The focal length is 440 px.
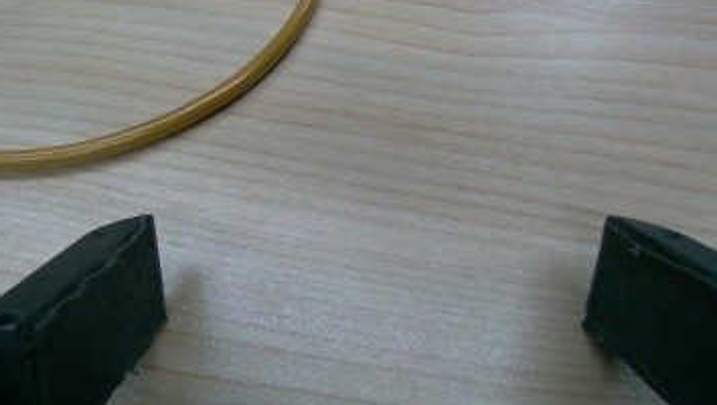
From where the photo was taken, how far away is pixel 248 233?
92 millimetres

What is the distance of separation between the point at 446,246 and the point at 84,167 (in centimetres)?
8.3

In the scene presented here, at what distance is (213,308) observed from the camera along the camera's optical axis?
0.264 ft

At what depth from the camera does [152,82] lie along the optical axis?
4.36 inches

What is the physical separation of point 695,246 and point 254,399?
2.75 inches

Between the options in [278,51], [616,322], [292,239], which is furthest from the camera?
[278,51]

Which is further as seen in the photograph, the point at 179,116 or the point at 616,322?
the point at 179,116

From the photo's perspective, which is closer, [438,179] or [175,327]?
[175,327]

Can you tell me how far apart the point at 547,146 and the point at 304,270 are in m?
0.063

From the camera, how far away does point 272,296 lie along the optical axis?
8.5cm

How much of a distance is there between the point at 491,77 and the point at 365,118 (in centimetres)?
3.5

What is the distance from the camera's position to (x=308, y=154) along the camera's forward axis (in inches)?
3.99

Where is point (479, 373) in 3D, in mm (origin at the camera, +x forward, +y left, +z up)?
(80, -22, -31)

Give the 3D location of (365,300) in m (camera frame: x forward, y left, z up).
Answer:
(0.086, -0.001, -0.019)

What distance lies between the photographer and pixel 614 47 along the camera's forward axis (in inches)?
4.80

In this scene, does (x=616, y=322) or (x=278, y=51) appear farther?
(x=278, y=51)

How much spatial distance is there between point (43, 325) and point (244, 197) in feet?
0.178

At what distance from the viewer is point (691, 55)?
0.122 metres

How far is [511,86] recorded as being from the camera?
0.113 m

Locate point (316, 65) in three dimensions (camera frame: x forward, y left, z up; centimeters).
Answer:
(11.4, 1.1, 3.6)

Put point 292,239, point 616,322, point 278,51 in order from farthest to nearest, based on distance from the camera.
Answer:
point 278,51 > point 292,239 > point 616,322

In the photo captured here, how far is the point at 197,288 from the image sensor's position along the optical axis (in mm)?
82

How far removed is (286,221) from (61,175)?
0.175ft
